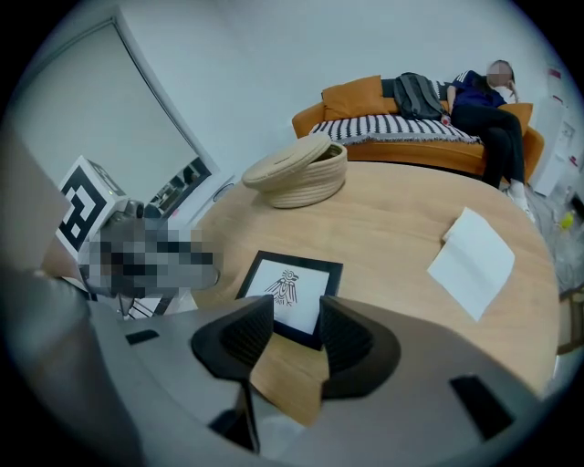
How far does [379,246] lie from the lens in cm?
18.1

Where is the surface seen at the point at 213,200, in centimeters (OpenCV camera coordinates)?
(-71.8, -27.1, 110.5)

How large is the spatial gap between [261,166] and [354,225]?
0.804ft

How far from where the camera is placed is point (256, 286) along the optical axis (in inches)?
8.18

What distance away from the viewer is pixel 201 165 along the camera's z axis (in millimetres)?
1148

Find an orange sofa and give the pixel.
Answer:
(415, 154)

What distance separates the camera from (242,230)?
32.7 centimetres

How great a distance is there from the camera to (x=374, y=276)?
0.527 ft

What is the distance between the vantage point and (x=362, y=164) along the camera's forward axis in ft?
1.019

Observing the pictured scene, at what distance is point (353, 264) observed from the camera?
0.596 feet

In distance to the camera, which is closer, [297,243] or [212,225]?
[297,243]

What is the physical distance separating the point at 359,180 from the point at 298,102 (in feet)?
5.000

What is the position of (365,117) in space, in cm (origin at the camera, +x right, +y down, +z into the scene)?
(51.8, -82.9, 76.5)

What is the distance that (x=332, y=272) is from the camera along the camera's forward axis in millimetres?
179

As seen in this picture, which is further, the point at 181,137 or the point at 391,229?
the point at 181,137

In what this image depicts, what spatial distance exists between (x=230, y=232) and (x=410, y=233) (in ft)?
1.265

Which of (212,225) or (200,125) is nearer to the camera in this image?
(212,225)

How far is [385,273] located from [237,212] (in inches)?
15.34
